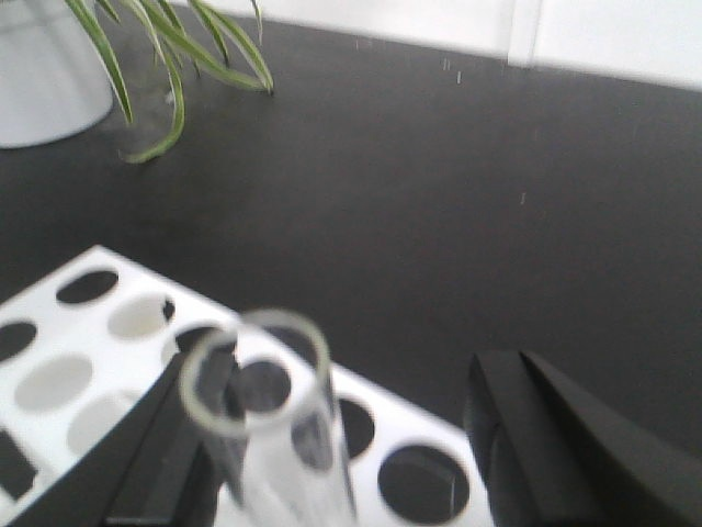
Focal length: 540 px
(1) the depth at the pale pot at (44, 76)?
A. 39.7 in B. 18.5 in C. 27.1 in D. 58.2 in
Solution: B. 18.5 in
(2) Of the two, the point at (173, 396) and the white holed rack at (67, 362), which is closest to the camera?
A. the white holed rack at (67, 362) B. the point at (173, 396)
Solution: B. the point at (173, 396)
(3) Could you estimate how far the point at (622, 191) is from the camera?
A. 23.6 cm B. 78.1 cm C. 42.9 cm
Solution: C. 42.9 cm
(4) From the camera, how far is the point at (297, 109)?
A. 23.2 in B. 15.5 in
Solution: A. 23.2 in
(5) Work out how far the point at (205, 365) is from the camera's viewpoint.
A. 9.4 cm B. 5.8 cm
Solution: A. 9.4 cm
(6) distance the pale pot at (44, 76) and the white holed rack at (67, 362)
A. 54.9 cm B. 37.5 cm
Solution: B. 37.5 cm
